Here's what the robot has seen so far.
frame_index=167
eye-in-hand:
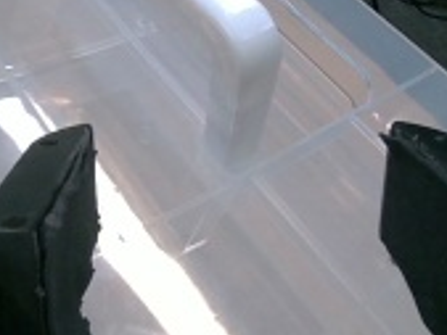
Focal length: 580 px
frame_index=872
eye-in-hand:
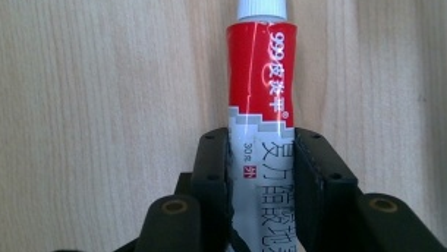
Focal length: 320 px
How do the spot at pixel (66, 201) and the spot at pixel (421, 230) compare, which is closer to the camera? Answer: The spot at pixel (421, 230)
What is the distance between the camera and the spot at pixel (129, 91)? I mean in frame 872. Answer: 11 cm
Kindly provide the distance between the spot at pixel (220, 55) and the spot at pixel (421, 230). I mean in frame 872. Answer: 8 cm
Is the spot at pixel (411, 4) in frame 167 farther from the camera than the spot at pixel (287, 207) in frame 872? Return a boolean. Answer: True
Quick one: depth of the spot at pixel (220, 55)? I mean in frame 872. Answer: 11 cm
